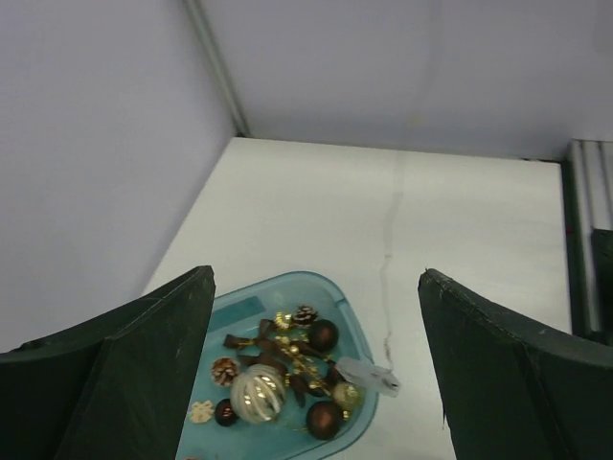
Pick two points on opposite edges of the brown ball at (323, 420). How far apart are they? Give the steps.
Actual size ~ 4.7 cm
Opposite edges: (306, 420), (342, 420)
Size in pixels = 342 - 306 = 36 px
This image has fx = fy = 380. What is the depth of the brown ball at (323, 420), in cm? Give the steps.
Distance = focal length * actual size / size in pixels = 380 * 4.7 / 36 = 49.6 cm
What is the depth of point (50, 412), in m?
0.06
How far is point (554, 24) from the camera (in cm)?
57.7
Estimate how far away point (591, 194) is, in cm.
64.9
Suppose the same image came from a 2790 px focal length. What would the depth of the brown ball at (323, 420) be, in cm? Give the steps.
Distance = focal length * actual size / size in pixels = 2790 * 4.7 / 36 = 364.2 cm
